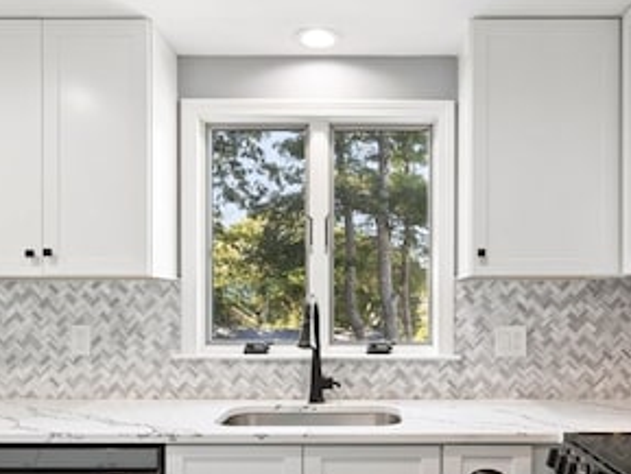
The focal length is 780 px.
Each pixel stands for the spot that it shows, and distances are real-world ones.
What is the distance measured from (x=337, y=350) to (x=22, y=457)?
4.15 feet

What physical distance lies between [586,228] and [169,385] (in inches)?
66.6

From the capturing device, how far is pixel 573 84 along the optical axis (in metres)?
2.72

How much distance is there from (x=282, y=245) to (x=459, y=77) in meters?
0.97

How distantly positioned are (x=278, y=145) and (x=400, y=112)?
527 millimetres

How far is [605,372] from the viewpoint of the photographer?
117 inches

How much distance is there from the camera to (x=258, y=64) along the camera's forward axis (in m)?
3.22

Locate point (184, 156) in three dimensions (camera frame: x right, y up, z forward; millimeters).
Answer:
(-514, 311, 3201)

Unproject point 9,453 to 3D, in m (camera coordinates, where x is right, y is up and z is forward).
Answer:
(-0.92, -0.66, 2.37)

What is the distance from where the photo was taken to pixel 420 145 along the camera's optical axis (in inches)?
129

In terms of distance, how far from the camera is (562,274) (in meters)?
2.69

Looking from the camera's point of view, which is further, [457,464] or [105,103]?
[105,103]

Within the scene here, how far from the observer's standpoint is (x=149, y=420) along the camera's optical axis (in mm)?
2528

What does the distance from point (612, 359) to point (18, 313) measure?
92.6 inches

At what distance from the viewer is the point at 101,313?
3133mm

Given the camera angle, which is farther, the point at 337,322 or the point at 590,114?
the point at 337,322

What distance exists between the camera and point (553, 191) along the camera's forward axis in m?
2.70

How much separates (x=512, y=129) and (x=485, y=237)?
0.38 meters

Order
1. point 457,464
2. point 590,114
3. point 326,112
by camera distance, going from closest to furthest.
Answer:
point 457,464, point 590,114, point 326,112

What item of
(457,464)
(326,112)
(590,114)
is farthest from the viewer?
(326,112)

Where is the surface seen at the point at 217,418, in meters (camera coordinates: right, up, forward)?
(-0.33, -0.62, 2.62)

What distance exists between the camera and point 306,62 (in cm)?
320
